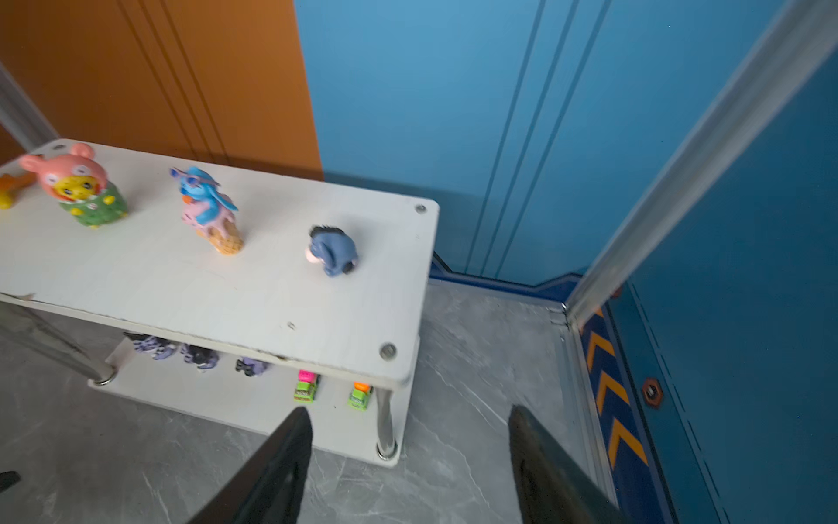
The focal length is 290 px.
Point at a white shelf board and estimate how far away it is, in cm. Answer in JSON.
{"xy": [248, 402], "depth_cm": 45.4}
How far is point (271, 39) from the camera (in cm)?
43.1
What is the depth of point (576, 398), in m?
0.565
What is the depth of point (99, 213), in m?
0.271
